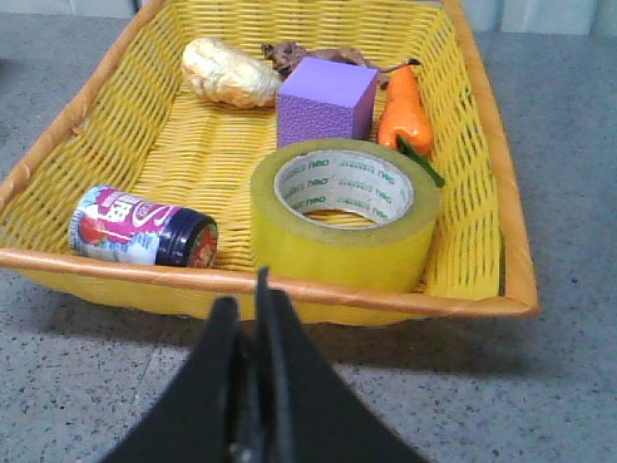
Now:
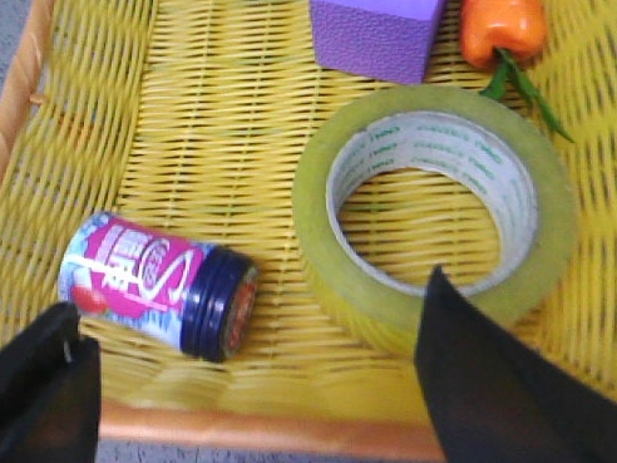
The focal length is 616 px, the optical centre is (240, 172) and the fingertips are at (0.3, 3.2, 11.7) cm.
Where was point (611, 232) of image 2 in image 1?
[467, 225]
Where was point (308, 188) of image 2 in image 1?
[262, 176]
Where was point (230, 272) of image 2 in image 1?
[196, 218]
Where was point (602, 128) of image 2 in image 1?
[463, 177]
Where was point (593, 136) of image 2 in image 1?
[459, 183]
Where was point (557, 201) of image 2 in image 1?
[427, 193]
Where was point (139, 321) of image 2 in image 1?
[127, 245]
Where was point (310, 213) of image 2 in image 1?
[262, 187]
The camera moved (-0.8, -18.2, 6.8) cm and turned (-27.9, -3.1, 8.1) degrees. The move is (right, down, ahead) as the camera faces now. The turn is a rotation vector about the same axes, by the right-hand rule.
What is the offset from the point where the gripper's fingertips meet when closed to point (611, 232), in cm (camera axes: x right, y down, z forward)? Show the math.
In image 1: (467, 225)
Lens distortion: small
Without the rotation = (467, 225) rotated by (27.9, 3.1, -8.1) degrees = (513, -132)
Shift in y = -132 − 232 = -364 px
Pixels from centre = -132 − 172 = -304 px
Depth = (focal length × move down − pixels from centre × move ahead) / shift = (616 × (-18.2) − (-304) × 6.8) / (-364) = (-11211.2 − (-2067.2)) / (-364) = -9144 / (-364) = 25.1 cm
Right of the camera ≈ 14.9 cm
Down from the camera ≈ 2.4 cm
From the fingertips = (right, down, depth) − fingertips = (14.9, 2.4, 25.1) − (0.3, 3.2, 11.7) = (14.6, -0.8, 13.4) cm
Would the fingertips close on that exact spot? no
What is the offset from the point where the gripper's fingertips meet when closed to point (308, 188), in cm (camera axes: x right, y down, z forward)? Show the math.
In image 1: (262, 176)
Lens distortion: small
Without the rotation = (262, 176) rotated by (27.9, 3.1, -8.1) degrees = (278, -155)
Shift in y = -155 − 188 = -343 px
Pixels from centre = -155 − 172 = -327 px
Depth = (focal length × move down − pixels from centre × move ahead) / shift = (616 × (-18.2) − (-327) × 6.8) / (-343) = (-11211.2 − (-2223.6)) / (-343) = -8987.6 / (-343) = 26.2 cm
Right of the camera = (x − centre x) × depth / focal length = (308 − 240) × 26.2 / 616 = 2.9 cm
Down from the camera = (y − centre y) × depth / focal length = (188 − 172) × 26.2 / 616 = 0.7 cm
From the fingertips = (right, down, depth) − fingertips = (2.9, 0.7, 26.2) − (0.3, 3.2, 11.7) = (2.6, -2.5, 14.5) cm
Would the fingertips close on that exact spot? no
